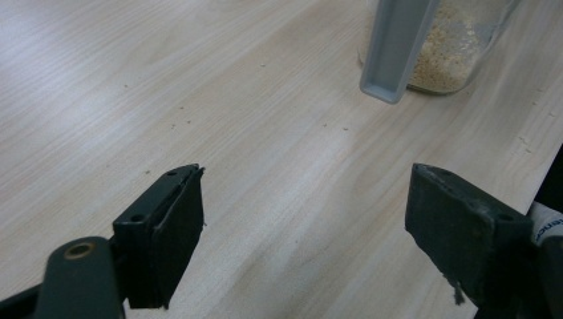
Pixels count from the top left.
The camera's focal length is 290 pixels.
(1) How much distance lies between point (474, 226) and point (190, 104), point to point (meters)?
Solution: 0.166 meters
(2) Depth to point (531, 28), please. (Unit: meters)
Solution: 0.204 meters
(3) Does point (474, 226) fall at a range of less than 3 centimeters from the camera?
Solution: no
